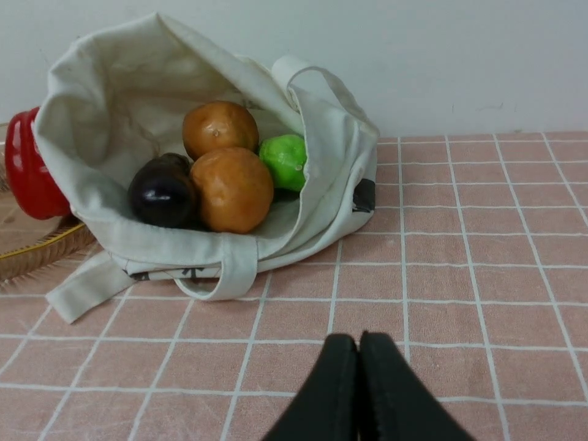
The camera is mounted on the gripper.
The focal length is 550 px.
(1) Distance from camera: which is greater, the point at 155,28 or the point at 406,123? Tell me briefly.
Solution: Looks like the point at 406,123.
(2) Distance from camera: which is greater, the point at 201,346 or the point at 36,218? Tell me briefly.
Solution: Looks like the point at 36,218.
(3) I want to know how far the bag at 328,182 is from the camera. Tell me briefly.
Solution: Looks like 39.6 cm.
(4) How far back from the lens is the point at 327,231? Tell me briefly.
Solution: Depth: 38.9 cm.
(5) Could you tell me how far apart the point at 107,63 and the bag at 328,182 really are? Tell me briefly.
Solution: Close to 16.9 cm.
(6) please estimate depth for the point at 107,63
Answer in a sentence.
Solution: The camera is 38.4 cm from the point at 107,63.
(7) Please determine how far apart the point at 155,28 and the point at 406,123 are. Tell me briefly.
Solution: Just about 26.7 cm.
